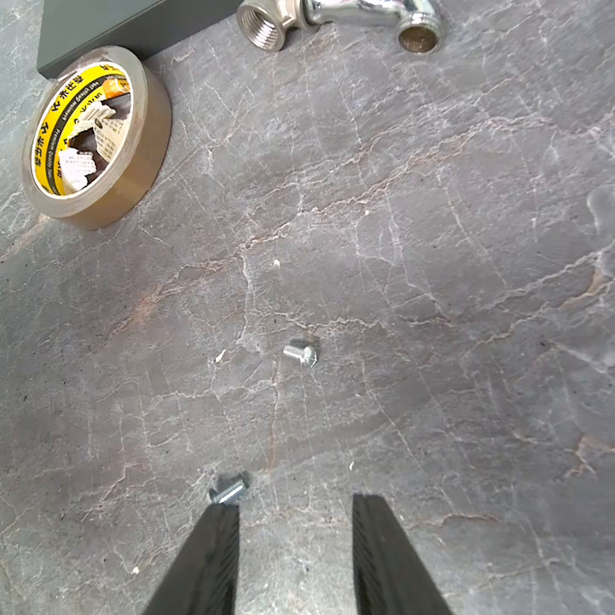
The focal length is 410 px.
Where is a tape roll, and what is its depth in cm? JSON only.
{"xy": [109, 72], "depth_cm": 25.4}
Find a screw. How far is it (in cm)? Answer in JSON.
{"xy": [297, 349], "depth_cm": 17.1}
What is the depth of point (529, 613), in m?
0.127
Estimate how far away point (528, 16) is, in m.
0.170
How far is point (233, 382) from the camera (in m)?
0.186
